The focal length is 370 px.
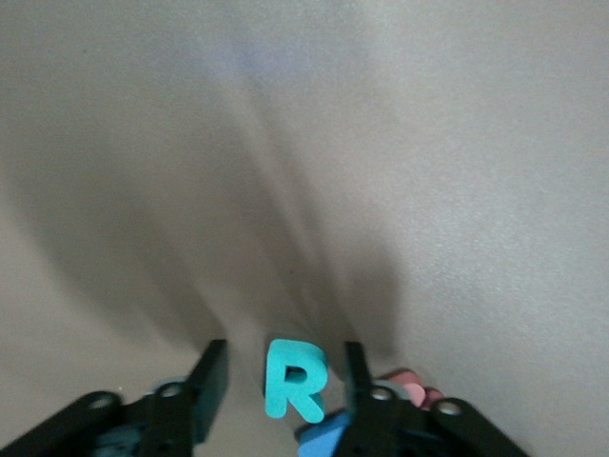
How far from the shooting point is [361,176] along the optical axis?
13.5 centimetres

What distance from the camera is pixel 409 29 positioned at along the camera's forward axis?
0.121m

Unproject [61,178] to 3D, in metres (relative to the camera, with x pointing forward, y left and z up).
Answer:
(0.145, 0.098, 0.021)

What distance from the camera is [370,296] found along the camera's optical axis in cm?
14.6

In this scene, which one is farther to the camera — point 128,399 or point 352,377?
point 128,399

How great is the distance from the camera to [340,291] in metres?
0.147

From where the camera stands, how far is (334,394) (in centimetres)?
16.0

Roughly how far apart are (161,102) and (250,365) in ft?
0.367

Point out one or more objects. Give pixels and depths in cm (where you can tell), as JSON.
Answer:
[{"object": "red letter", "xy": [410, 387]}, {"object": "blue letter", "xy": [324, 438], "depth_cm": 15.4}]

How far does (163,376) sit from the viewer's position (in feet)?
0.541

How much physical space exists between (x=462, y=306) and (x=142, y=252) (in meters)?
0.130

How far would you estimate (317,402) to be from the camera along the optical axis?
157 millimetres

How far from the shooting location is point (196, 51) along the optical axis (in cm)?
12.9

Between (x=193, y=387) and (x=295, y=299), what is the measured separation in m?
0.050

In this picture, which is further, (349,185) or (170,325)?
(170,325)

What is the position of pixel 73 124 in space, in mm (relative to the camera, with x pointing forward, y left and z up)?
(139, 89, 41)

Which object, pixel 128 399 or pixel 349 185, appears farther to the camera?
pixel 128 399

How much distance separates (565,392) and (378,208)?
0.109 m
